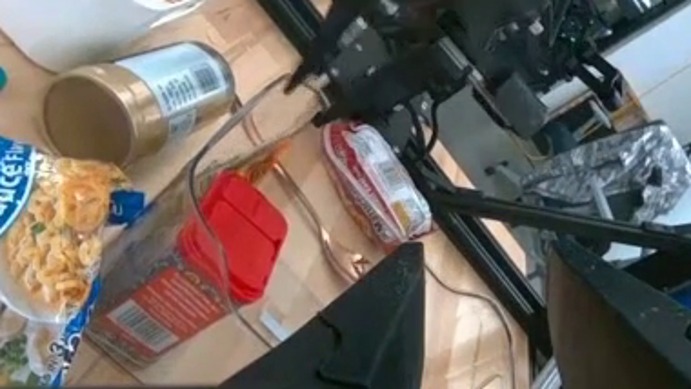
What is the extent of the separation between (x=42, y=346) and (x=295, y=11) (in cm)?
48.6

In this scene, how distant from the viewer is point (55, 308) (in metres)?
0.238

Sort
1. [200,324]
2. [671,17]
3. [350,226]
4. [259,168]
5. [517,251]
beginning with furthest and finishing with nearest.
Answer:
[671,17] > [517,251] > [350,226] > [259,168] > [200,324]

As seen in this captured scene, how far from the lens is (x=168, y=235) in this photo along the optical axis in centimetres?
27.8

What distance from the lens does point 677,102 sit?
4092mm

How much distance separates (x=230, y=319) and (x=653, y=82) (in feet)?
14.890

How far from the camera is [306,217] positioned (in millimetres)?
501

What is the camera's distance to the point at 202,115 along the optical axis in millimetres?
390

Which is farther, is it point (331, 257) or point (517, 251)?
point (517, 251)

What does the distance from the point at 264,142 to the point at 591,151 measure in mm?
2272

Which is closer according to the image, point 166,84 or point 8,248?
point 8,248

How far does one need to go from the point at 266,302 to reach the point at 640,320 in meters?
0.364

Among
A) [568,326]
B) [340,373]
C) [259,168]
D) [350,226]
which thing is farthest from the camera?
[350,226]

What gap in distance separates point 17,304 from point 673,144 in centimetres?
264.7

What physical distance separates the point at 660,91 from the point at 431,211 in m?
4.197

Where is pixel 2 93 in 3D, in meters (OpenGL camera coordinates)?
(-0.182, 0.055, -0.345)

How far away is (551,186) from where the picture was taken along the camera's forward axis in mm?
2527

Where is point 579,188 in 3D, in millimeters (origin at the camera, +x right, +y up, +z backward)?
(991, 25, -2385)

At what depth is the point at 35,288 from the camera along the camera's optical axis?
23.8 centimetres

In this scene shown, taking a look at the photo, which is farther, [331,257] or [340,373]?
[331,257]

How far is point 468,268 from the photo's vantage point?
705mm

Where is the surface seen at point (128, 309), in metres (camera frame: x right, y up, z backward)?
(-0.098, -0.053, -0.291)

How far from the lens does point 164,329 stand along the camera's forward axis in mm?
298
